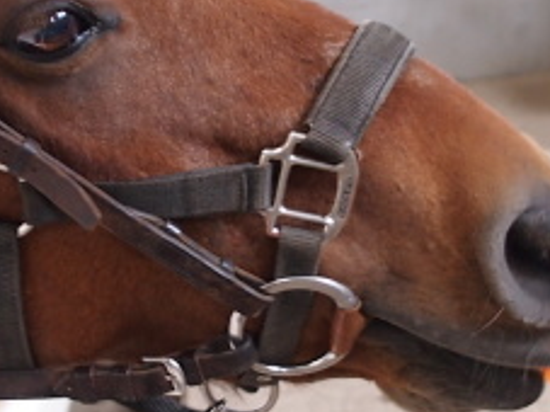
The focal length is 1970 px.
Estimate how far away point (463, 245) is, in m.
1.330
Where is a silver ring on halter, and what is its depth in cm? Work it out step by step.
Position in the image: (299, 284)
Endpoints: (258, 372), (335, 282)
Size in pixels = sqrt((335 - 258)**2 + (372 - 282)**2) = 118 px
Actual size ~ 8.1 cm
Distance = focal length * actual size / size in pixels = 1970 * 8.1 / 118 = 135.2 cm
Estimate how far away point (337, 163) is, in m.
1.326
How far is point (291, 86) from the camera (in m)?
1.343
